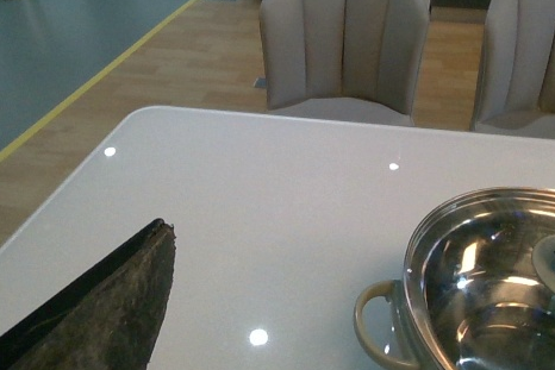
> Can you confirm the pot at pixel <502, 308> lies to the right of the end effector?
(A) Yes
(B) No
(A)
> Which way in the onboard image, up or down, gets the tool pointing at the pot at pixel <502, 308>?
(A) up
(B) down
(B)
> Approach-axis distance from fingertips to the pot at pixel <502, 308>, please.
(A) 22 centimetres
(B) 120 centimetres
(C) 39 centimetres
(D) 68 centimetres
(A)
